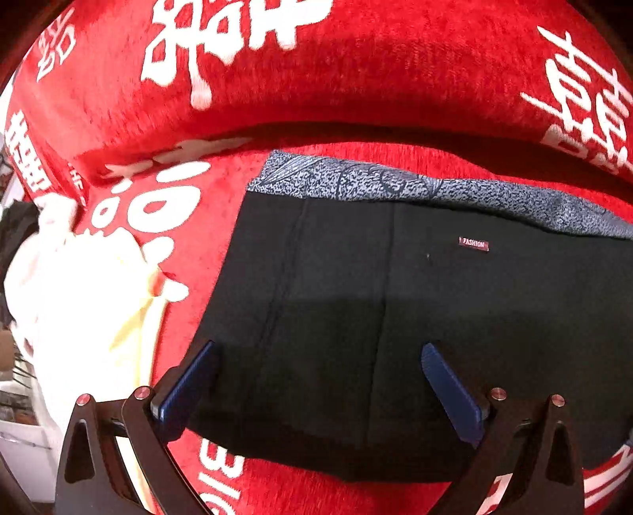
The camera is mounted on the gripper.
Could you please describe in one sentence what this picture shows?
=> A folded black garment with a patterned grey band lies on a red cloth with white characters, with two dark gripper jaws in front of it and pale fabric off to the left.
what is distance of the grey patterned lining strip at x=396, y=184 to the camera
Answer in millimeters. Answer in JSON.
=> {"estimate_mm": 145}
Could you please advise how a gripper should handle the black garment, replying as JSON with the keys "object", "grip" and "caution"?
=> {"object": "black garment", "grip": "pinch the fabric gently near an edge", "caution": "avoid catching the red cloth underneath"}
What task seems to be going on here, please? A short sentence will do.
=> The grippers seem to be handling or folding a dark garment.
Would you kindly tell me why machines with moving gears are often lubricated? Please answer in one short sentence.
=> Lubrication reduces friction and wear between the moving parts.
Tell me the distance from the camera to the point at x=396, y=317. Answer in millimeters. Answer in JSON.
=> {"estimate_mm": 125}
